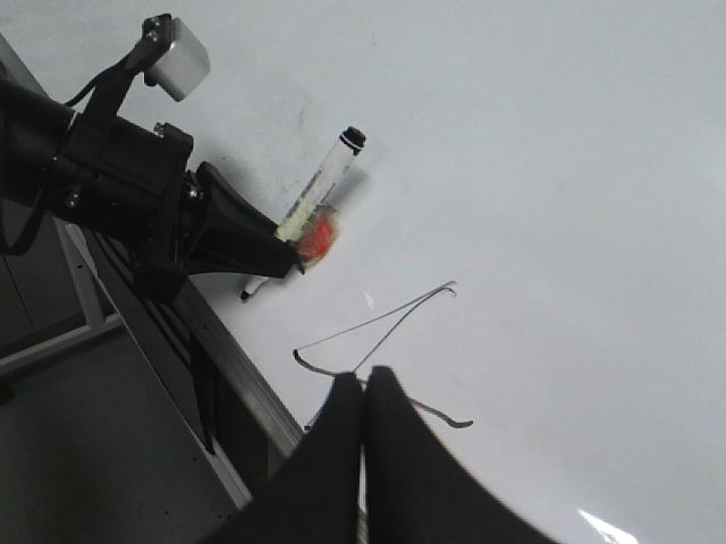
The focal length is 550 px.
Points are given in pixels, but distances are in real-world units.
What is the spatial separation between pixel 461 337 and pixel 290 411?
0.377 ft

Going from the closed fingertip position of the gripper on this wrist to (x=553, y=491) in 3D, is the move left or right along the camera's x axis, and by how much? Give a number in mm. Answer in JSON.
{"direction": "right", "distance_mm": 88}

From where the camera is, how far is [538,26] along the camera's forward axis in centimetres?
32.1

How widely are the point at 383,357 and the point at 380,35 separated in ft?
0.71

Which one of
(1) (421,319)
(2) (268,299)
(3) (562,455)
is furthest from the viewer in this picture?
(2) (268,299)

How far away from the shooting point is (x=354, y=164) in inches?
14.42

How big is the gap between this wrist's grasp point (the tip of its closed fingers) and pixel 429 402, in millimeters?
198

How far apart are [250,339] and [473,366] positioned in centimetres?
15.2

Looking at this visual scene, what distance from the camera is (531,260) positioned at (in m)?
0.29

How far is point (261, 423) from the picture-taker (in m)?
0.34

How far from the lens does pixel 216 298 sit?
1.279 feet

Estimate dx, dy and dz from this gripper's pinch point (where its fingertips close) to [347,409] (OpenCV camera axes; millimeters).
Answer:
(-4, -7, -24)

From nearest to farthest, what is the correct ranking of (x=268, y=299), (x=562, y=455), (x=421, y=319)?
(x=562, y=455)
(x=421, y=319)
(x=268, y=299)

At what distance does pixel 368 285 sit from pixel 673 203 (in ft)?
0.55

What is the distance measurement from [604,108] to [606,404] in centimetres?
15.0

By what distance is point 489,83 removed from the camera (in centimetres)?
32.9

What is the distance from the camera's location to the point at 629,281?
0.883 feet

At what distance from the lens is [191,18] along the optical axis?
48.3 centimetres

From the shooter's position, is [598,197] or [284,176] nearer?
[598,197]

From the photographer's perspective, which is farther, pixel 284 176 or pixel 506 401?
pixel 284 176

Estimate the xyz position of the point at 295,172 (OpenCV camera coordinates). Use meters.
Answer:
(-0.050, -0.061, 0.388)

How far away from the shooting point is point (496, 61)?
0.33 meters

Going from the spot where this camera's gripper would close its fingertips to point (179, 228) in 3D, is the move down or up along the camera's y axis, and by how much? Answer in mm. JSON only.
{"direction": "up", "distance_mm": 48}

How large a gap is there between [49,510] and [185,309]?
0.98 metres

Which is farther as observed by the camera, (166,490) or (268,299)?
(166,490)

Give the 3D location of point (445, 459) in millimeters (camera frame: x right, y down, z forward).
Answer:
(11, 28, 79)

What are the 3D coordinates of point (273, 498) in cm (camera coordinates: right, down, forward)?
(-1.2, 3.0, 6.9)
